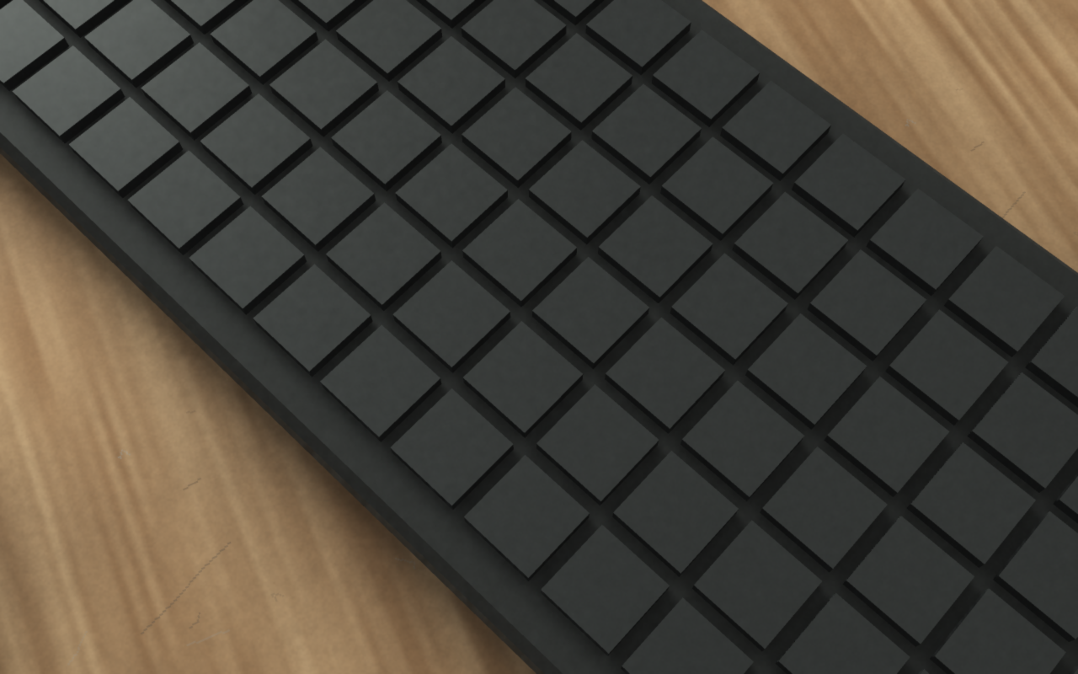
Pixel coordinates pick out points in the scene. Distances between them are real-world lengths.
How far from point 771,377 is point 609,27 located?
0.280 ft

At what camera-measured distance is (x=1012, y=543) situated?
0.714 ft

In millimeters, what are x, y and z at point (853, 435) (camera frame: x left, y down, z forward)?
(-58, 18, 223)

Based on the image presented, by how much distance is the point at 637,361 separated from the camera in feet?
0.750

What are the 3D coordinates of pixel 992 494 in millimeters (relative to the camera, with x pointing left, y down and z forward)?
(-82, 29, 218)

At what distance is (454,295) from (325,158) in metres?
0.041

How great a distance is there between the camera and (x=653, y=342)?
0.755 feet

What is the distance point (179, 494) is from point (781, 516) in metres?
0.115

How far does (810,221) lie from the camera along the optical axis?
24.0 centimetres

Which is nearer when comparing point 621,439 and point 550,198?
point 621,439

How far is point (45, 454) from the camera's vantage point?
239 mm

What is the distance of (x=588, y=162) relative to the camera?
24.6 centimetres

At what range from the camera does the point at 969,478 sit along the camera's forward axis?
0.219 meters

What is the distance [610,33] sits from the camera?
0.259 metres

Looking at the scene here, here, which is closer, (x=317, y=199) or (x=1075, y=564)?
(x=1075, y=564)

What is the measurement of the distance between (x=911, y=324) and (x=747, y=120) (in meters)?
0.054

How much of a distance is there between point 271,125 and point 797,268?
0.111 metres

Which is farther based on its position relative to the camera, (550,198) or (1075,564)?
(550,198)

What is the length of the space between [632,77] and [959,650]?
5.11 inches

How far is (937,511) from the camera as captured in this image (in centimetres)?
21.7

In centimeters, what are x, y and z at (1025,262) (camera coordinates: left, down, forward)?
(-9.7, -1.5, 24.0)
